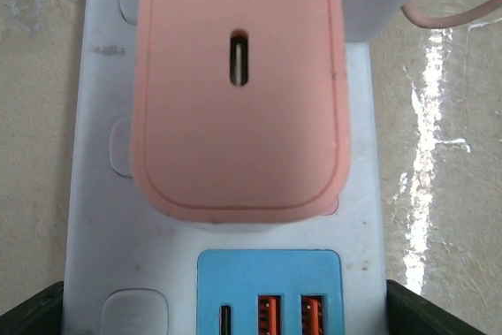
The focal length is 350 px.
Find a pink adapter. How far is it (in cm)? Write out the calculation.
Pixel: (237, 100)
Endpoints: (134, 95), (346, 95)
Apparent size = 346 − 134 = 212 px
Real size ≈ 3.5 cm
Distance = focal length × real size ÷ apparent size = 350 × 3.5 ÷ 212 = 5.8 cm
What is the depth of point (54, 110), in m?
0.140
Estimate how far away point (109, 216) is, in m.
0.081
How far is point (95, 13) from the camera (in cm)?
8.9
